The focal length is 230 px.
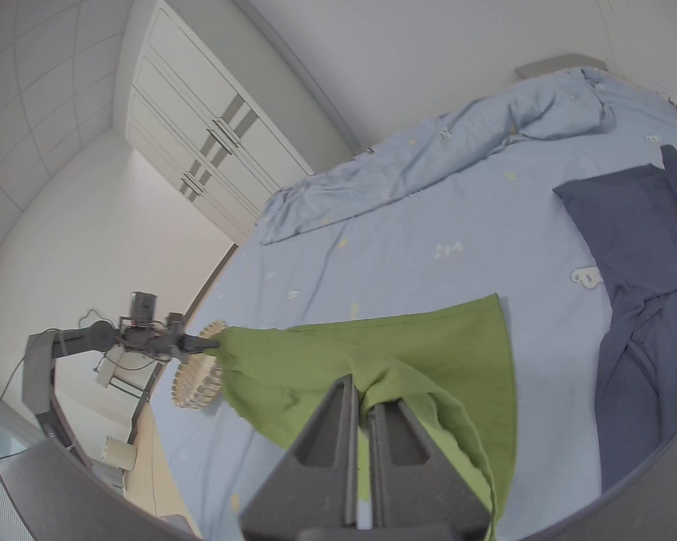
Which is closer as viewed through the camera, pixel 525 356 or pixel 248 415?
pixel 525 356

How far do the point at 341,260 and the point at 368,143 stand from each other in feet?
4.419

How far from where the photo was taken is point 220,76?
3.008 ft

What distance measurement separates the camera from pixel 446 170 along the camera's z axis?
49.9cm

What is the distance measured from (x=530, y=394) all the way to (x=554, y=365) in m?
0.042

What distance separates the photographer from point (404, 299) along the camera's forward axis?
1.198ft

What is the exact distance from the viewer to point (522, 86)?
1.241 ft

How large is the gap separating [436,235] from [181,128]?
189.5 cm

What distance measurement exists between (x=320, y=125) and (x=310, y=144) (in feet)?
0.726

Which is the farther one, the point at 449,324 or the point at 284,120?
the point at 284,120

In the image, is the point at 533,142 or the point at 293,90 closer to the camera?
the point at 533,142

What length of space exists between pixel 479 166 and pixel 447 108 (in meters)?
1.037

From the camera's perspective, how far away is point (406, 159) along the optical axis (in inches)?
22.77

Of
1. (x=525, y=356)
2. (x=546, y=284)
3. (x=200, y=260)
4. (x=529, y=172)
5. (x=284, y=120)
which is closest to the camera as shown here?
(x=525, y=356)

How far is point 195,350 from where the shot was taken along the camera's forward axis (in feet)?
1.351

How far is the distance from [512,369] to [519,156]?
468 mm

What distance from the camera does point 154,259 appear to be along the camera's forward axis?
2765 mm

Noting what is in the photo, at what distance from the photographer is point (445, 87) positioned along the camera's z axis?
1.001 m

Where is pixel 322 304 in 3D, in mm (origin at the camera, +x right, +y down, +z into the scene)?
(-36, 75, 497)

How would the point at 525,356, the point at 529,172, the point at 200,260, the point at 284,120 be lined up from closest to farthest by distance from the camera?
the point at 525,356 → the point at 529,172 → the point at 284,120 → the point at 200,260

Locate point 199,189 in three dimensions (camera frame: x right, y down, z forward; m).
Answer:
(-1.306, -0.740, 1.862)

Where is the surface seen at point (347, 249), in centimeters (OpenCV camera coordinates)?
(2.3, -5.2, 57.6)

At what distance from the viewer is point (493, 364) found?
213mm
